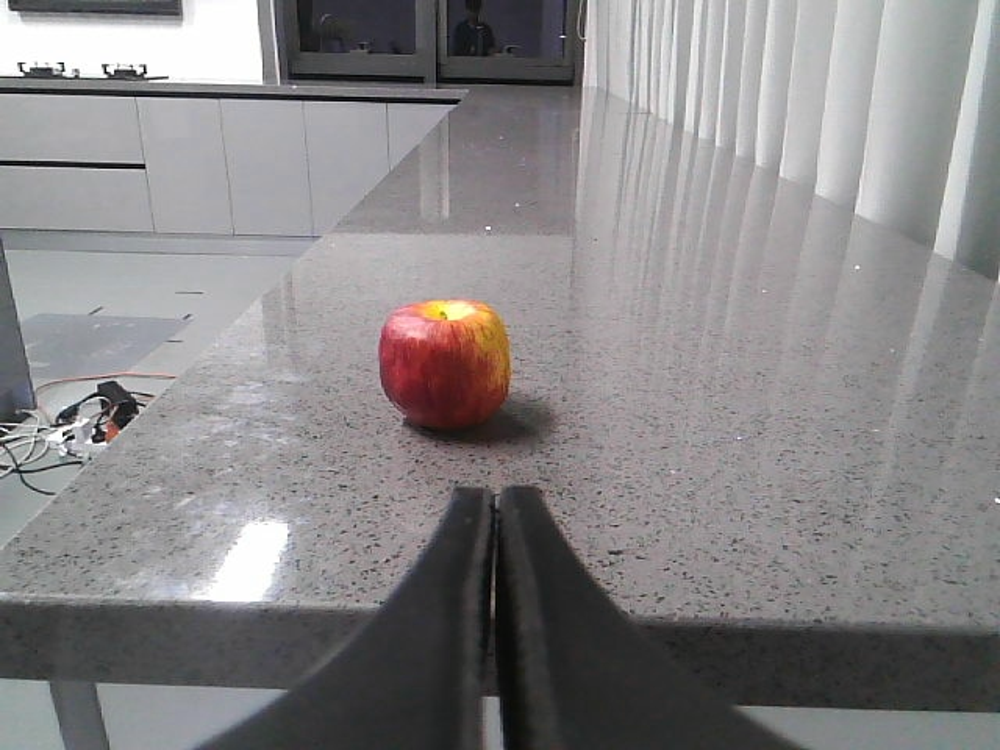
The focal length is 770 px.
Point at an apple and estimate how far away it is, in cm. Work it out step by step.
Position in the image: (442, 347)
Edge pixels: (380, 364), (510, 364)
Apparent size = 510 - 380 = 130 px
True size ≈ 6.9 cm
Depth = focal length · true size / apparent size = 770 · 6.9 / 130 = 40.9 cm
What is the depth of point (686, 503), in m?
0.358
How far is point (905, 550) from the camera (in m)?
0.328
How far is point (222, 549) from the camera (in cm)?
32.1
